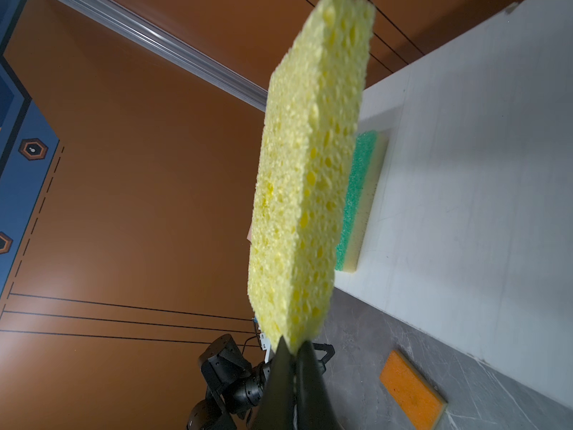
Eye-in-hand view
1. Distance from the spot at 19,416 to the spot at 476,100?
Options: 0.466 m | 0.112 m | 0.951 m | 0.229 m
0.951 m
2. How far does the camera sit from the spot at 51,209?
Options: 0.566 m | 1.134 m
0.566 m
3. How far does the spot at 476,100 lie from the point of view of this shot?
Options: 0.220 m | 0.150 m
0.150 m
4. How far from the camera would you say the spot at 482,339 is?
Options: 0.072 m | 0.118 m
0.118 m
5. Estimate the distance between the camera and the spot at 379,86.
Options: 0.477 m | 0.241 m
0.241 m
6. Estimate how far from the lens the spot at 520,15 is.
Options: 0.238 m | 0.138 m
0.138 m
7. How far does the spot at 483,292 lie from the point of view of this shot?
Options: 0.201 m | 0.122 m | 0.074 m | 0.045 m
0.122 m
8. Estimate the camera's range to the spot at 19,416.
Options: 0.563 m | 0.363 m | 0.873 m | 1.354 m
0.563 m
